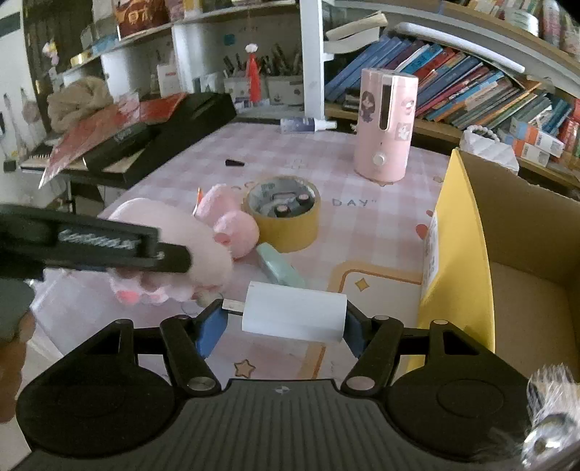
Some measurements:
**Does the pink checked tablecloth at pixel column 362, row 225 fall at a range of less than 0.77 m from the camera?
[a] No [b] Yes**
b

**Checking: how far is the white rectangular plastic charger block at pixel column 294, row 315 from my camera right now?
[a] 0.203 m [b] 0.108 m**
b

**Camera distance of the surface at column 365, row 52?
[a] 0.253 m [b] 0.477 m [c] 0.898 m**
b

**distance camera the surface at column 206, row 268
[a] 0.194 m [b] 0.297 m**
a

**What's the range from the camera to the surface at column 175, row 223?
[a] 0.184 m [b] 0.096 m**
a

**Can you tell how far the surface at column 410, row 262 is from the camera?
[a] 0.261 m [b] 0.466 m [c] 0.146 m**
a

**What's the 3D distance the surface at column 206, row 268 to the white rectangular plastic charger block at pixel column 294, row 315?
[a] 0.027 m [b] 0.105 m [c] 0.053 m**
b

